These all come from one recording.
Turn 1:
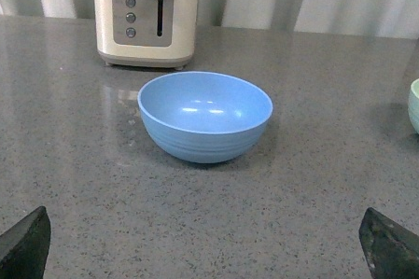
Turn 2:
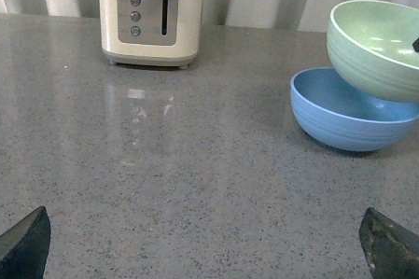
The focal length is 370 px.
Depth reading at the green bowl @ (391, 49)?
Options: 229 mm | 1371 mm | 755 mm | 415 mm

415 mm

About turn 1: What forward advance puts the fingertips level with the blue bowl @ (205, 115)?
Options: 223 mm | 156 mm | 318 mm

318 mm

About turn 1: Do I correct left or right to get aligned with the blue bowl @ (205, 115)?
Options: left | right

right

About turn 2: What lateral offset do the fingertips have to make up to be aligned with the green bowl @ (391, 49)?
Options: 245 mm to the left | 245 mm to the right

245 mm to the right

